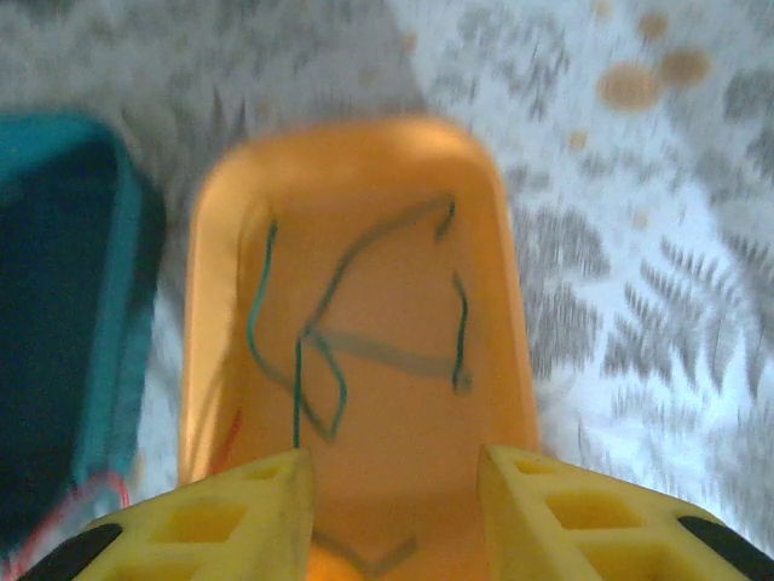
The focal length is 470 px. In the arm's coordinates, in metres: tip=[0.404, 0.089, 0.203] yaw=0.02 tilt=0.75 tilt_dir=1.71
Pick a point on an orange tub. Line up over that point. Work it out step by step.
Orange tub: pixel (518, 327)
Where the gripper would land: (430, 449)
Error right in the image ≈ 0.045 m
Error up in the image ≈ 0.053 m
Image right, in the arm's axes = (cos(yaw), sin(yaw)) = (cos(0.02), sin(0.02)) = (1.000, 0.020)
Image up, in the arm's axes = (-sin(yaw), cos(yaw)) = (-0.020, 1.000)
Move = error right * image right + error up * image up = 0.045 * (1.000, 0.020) + 0.053 * (-0.020, 1.000) = (0.044, 0.054) m
Target = tip + move = (0.404, 0.089) + (0.044, 0.054) = (0.448, 0.143) m
Length of the move = sqrt(0.044^2 + 0.054^2) = 0.070 m
Lined up already (within 0.02 m)? 0.070 >= 0.02, so no
